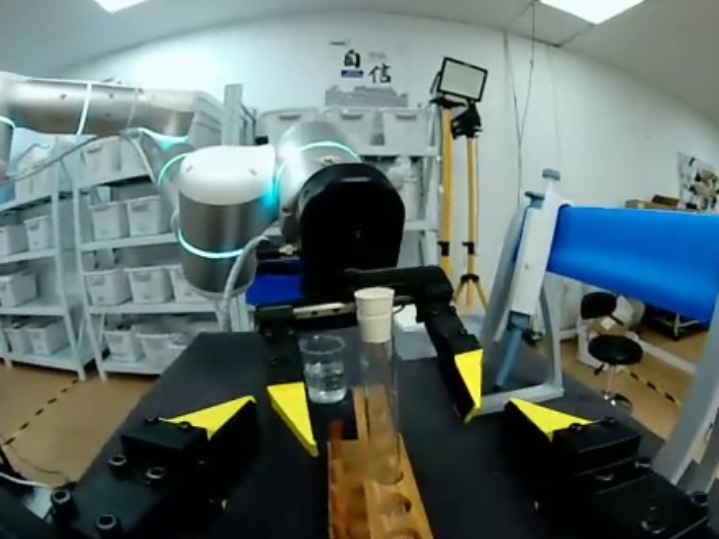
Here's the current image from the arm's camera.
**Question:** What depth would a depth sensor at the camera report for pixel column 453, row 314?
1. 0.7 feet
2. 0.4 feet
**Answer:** 1

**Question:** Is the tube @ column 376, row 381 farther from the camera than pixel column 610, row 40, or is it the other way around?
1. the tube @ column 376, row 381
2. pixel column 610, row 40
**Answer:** 2

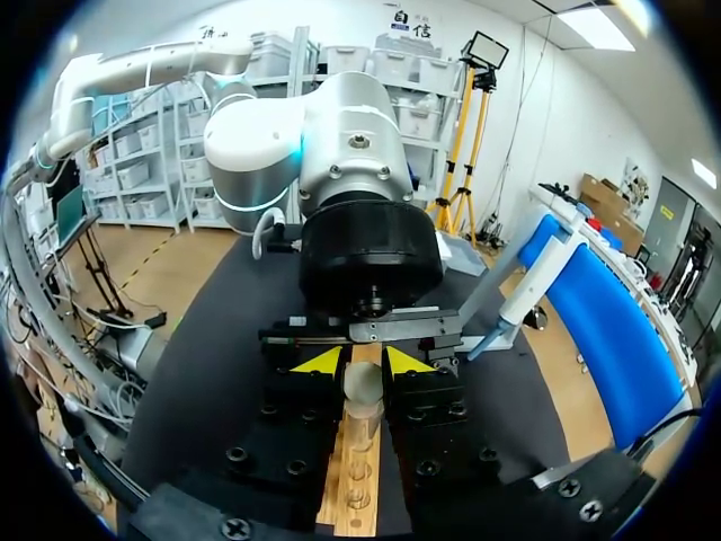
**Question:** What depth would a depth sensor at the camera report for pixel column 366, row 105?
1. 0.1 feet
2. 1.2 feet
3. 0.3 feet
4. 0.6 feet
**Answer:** 4

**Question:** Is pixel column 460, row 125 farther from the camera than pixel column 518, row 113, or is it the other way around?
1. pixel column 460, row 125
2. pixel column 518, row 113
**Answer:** 2

